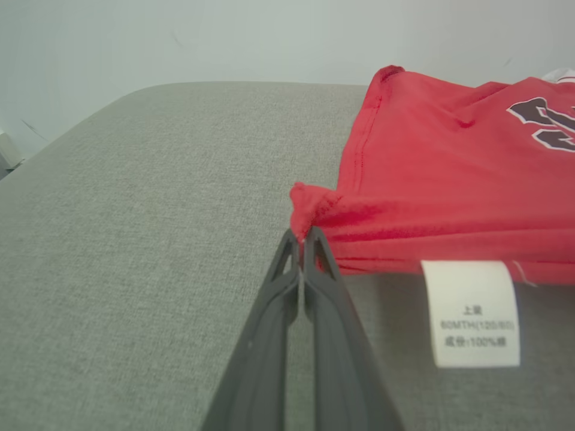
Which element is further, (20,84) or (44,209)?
(20,84)

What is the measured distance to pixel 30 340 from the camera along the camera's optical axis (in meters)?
0.143

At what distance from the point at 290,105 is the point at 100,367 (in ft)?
0.884

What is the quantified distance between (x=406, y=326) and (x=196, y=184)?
163 mm

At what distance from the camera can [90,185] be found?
0.757ft

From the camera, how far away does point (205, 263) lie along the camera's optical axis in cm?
16.2

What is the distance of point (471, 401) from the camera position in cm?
10.8

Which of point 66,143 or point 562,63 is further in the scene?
point 562,63

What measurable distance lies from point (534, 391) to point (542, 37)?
58.6cm

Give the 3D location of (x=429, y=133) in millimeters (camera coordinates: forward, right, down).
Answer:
(216, 107, -62)

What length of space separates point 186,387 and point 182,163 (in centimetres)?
16.6

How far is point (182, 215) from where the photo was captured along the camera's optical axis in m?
0.191

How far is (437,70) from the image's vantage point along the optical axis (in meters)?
0.510

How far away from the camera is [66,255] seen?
178 millimetres

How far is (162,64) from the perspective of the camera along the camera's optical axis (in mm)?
594

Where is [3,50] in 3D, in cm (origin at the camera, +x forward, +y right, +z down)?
(60.8, -59.2, -34.6)

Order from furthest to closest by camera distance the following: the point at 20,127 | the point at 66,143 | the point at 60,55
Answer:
the point at 20,127
the point at 60,55
the point at 66,143

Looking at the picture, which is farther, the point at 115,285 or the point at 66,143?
the point at 66,143

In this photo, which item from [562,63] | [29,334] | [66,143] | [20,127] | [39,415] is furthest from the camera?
[20,127]

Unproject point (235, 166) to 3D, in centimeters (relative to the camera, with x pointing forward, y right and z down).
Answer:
(22.5, -3.9, -3.7)

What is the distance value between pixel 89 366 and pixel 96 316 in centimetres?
2.5

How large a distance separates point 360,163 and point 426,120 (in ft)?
0.282

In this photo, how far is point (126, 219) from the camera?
19.5cm
